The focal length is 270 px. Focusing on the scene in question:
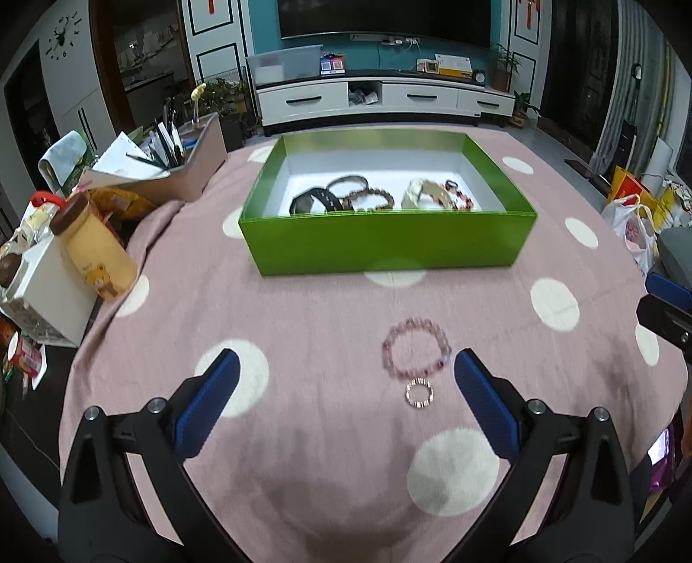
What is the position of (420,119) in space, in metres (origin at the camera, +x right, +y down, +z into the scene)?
(0.559, -1.165, 1.708)

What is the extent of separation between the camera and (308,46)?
119.4 centimetres

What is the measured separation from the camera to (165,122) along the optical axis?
34.8 cm

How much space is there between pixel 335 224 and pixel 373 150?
0.208 m

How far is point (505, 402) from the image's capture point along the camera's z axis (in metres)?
0.067

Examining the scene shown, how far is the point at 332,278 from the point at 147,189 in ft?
1.085

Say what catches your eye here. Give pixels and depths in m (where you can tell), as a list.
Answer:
- small gold-coloured ring (418, 393)
- brown cap (70, 212)
- red beaded strand (461, 197)
- open green box (387, 245): 0.230 m
- brown beaded bracelet (368, 198)
- pink beaded bracelet (416, 349)

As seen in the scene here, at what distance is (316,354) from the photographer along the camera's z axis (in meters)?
0.207

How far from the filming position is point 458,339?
0.682 feet

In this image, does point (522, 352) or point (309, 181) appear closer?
point (522, 352)

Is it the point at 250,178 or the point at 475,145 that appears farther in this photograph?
the point at 250,178

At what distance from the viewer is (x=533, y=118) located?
1.893 metres

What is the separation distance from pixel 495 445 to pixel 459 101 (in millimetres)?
2189

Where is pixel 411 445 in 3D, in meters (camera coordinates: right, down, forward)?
(0.047, 0.121, 0.156)

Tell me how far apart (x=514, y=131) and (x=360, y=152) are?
7.628 feet

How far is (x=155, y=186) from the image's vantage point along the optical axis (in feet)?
1.043

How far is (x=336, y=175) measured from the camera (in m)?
0.379

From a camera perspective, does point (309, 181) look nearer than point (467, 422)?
No
